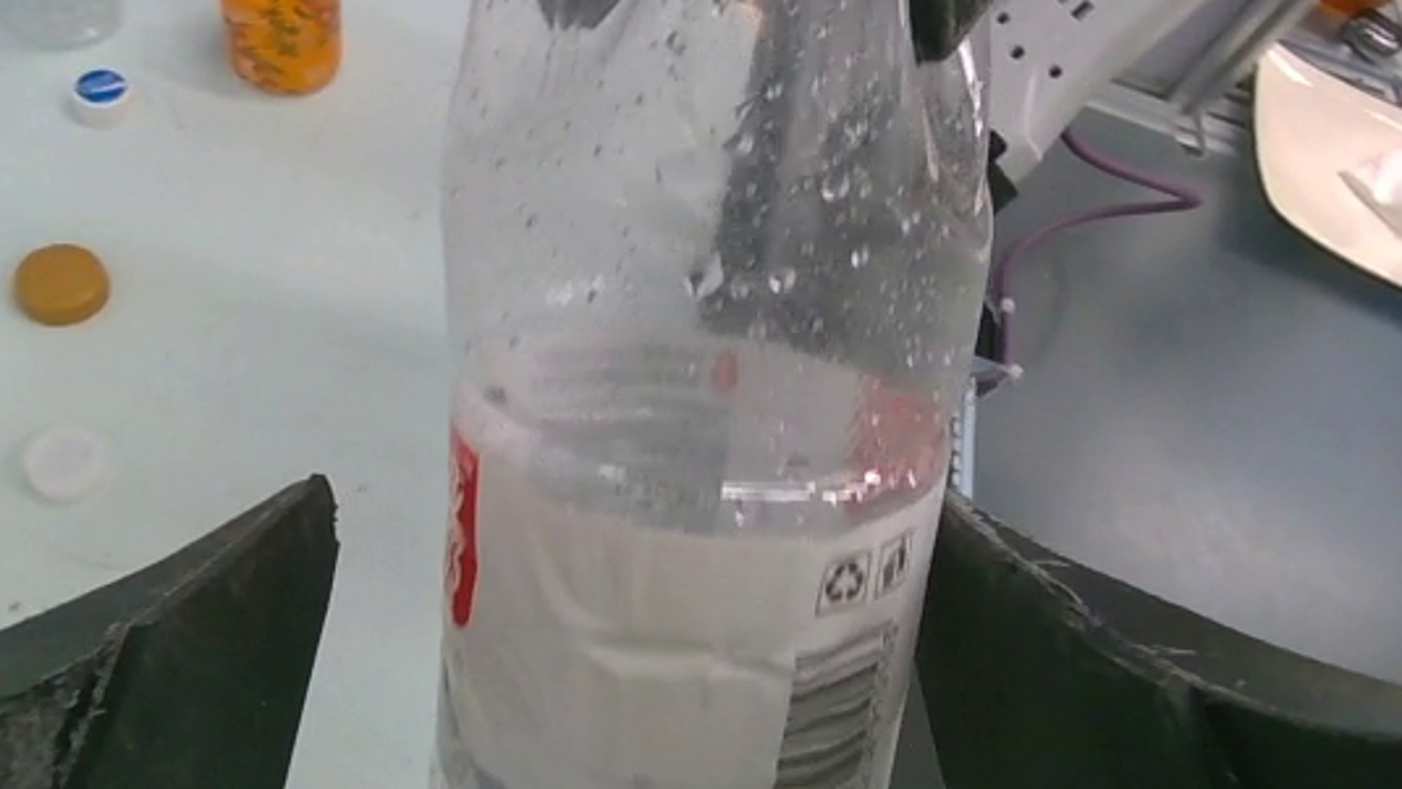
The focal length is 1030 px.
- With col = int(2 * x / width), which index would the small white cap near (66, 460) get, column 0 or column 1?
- column 0
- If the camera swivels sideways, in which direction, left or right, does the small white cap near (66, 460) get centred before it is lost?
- left
